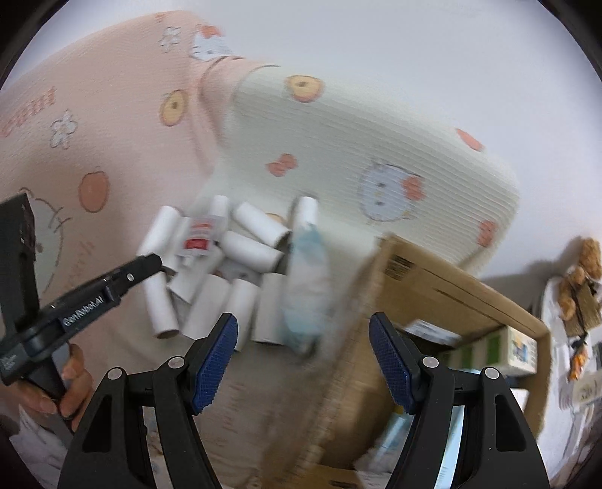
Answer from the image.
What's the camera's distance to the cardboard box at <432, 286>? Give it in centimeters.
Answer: I'd estimate 20.0 centimeters.
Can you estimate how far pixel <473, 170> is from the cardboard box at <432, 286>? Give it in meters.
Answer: 0.214 meters or so.
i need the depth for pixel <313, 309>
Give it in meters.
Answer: I'd say 0.283 meters.
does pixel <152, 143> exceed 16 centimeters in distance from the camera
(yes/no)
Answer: yes
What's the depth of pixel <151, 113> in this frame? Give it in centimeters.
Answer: Its depth is about 30.3 centimeters.
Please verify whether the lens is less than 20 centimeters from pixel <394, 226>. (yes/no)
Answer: no
